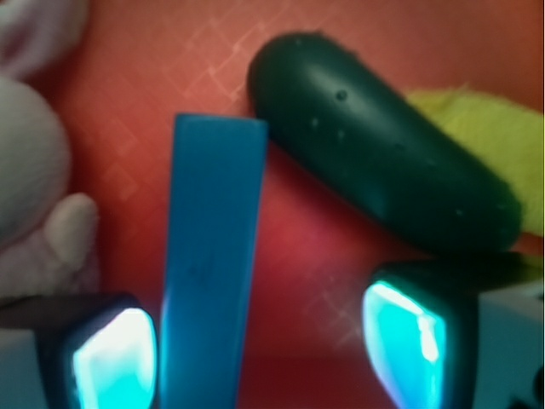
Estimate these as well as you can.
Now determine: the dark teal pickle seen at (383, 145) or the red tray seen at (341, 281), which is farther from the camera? The red tray.
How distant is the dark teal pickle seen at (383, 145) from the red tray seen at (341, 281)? ~4.3 centimeters.
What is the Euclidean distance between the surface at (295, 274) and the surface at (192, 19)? ~8.1 centimeters.
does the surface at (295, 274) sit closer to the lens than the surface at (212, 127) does Nope.
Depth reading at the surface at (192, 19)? ~7.8 centimeters.
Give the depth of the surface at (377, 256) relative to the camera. ~8.6 centimeters.
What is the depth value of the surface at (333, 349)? ~9.0 centimeters.
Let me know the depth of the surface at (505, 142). ~7.3 centimeters.
